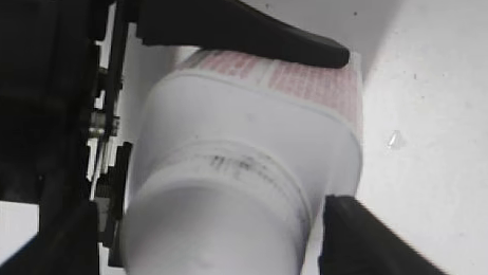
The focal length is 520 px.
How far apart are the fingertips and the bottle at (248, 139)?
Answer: Approx. 1.1in.
